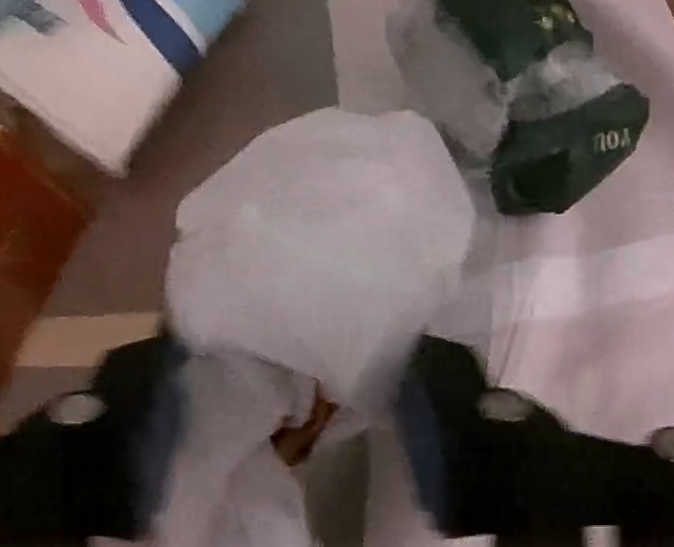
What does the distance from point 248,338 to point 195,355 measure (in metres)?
0.01

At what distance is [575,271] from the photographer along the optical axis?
14.7cm

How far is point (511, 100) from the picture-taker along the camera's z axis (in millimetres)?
113

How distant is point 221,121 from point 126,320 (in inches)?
2.60

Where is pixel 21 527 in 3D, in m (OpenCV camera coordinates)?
(-0.038, 0.034, 0.062)

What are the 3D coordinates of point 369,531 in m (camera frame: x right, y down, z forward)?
(0.009, 0.064, 0.135)

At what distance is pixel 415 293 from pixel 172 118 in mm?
108

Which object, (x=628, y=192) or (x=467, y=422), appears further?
(x=628, y=192)

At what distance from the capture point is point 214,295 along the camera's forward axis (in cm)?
10.2

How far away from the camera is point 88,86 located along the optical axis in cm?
13.6

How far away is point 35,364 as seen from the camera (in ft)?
0.51

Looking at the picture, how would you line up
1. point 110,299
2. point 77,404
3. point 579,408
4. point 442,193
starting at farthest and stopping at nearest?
point 110,299, point 579,408, point 442,193, point 77,404

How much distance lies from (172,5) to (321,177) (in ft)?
0.26

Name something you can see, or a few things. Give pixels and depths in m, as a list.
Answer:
- white crumpled plastic bag (323,235): 0.100 m
- dark green wrapper (532,73): 0.112 m

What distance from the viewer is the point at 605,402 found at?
0.451 feet

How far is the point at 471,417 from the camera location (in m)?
0.09

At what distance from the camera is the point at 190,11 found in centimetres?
14.4
